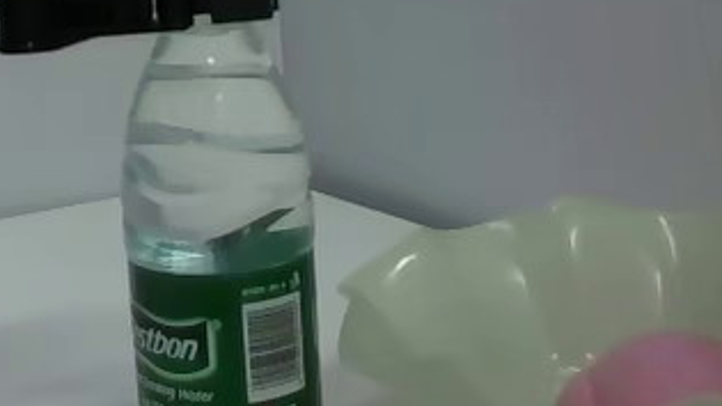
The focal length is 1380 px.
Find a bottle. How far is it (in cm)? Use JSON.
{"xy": [221, 299], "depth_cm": 41.5}
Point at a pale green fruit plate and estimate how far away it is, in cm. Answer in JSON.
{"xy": [452, 322], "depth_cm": 50.2}
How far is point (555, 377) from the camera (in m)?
0.51
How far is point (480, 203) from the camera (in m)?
0.73
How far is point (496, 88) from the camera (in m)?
0.70
